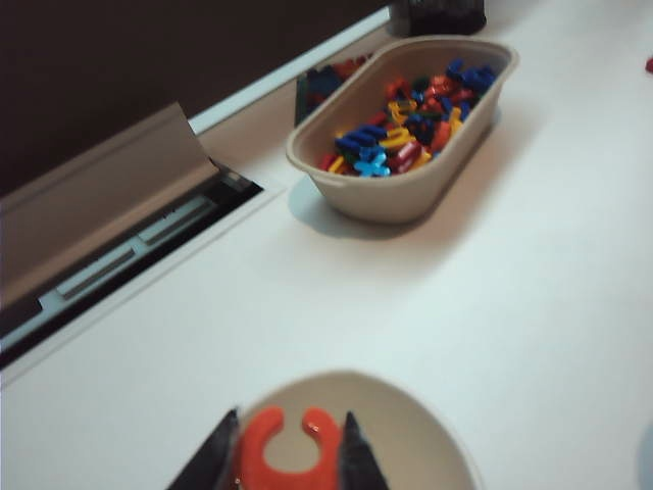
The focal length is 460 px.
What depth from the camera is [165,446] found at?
227 millimetres

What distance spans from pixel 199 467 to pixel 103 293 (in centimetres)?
28.0

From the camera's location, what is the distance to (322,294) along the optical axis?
0.900 feet

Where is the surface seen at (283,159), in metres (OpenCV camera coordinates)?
(-0.044, -0.074, 0.394)

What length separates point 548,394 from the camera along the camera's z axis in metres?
0.203

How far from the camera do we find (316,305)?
0.269m

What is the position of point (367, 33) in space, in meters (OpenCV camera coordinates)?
(0.039, -0.256, 0.559)

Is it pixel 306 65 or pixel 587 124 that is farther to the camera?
pixel 306 65

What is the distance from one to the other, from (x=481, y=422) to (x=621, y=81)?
12.10 inches

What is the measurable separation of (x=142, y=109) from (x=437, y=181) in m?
0.274

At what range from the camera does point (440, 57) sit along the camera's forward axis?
14.84 inches

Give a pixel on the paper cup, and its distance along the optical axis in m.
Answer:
(428, 428), 0.125 m

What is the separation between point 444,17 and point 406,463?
1.536 feet

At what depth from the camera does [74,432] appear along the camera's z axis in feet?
0.802

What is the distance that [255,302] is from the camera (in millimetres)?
282

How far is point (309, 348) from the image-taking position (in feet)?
0.815

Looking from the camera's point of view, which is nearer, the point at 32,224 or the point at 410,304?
the point at 410,304

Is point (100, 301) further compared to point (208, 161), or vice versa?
point (208, 161)
